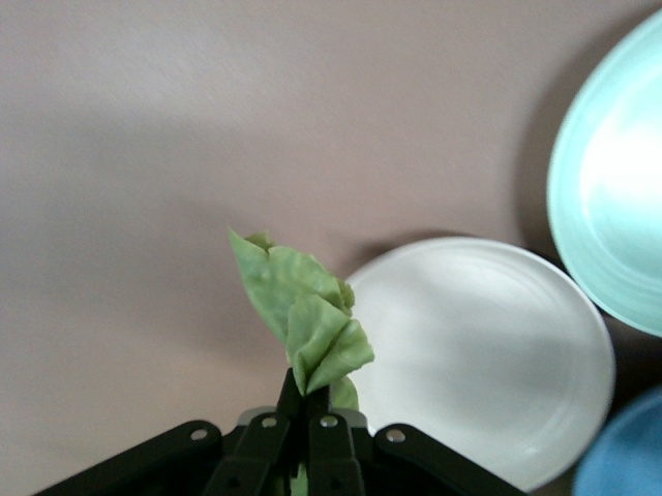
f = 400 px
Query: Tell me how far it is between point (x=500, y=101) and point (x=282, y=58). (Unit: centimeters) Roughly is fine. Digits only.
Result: 14
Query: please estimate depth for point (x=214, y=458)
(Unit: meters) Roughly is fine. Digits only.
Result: 0.11
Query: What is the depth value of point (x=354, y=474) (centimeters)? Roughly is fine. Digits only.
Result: 9
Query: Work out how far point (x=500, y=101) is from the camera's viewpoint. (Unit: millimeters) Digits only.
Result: 245
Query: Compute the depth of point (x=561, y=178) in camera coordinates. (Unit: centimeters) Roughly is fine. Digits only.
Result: 23
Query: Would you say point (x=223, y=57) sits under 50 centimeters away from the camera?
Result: Yes
